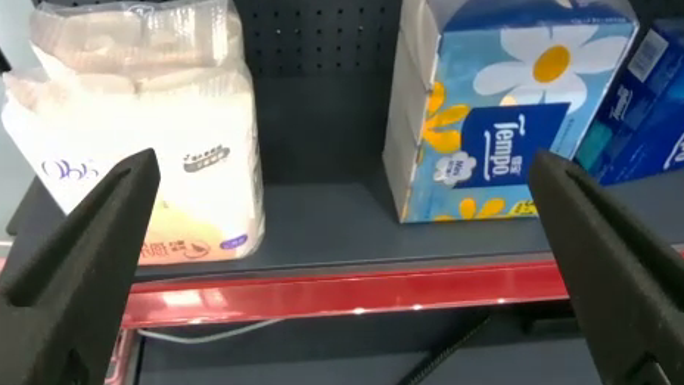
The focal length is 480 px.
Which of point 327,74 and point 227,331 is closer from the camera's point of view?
point 327,74

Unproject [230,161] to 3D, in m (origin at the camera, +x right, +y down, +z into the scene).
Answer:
(-0.076, -0.021, 0.322)

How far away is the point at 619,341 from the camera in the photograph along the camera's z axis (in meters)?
0.09

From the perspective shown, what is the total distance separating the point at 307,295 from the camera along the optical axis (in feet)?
1.30

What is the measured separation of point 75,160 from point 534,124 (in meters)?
0.31

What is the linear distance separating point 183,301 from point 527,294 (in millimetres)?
287

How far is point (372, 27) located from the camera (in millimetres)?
530

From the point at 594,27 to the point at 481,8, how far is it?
6.8 cm

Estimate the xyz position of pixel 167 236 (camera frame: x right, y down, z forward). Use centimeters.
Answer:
(-13.4, 3.4, 36.1)

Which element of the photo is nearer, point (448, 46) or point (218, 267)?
point (448, 46)

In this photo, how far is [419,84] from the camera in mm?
338

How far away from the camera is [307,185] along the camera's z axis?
1.464 ft

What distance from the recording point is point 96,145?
0.29 meters

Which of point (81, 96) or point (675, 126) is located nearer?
point (81, 96)

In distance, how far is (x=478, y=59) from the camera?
12.12 inches

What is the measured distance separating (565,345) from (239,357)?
470mm

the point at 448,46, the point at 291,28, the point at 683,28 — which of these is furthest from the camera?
the point at 291,28

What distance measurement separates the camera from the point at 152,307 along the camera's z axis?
37.9 cm

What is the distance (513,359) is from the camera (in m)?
0.71

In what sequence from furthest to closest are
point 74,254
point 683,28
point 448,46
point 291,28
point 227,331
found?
point 227,331, point 291,28, point 683,28, point 448,46, point 74,254

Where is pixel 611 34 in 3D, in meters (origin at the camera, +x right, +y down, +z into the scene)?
(0.164, -0.097, 0.309)

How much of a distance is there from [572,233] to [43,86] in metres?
0.32

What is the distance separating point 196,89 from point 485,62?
185 millimetres
